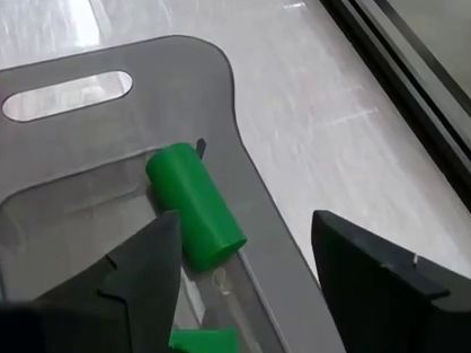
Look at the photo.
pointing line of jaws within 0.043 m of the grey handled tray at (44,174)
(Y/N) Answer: N
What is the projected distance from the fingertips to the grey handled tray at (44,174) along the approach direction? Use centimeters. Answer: The grey handled tray at (44,174): 9.4 cm.
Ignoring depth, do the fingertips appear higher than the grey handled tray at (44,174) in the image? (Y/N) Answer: N.
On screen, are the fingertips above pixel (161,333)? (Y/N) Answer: Y.
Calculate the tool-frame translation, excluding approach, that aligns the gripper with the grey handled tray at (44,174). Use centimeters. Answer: You'd move 10.2 cm to the left and 2.1 cm down.
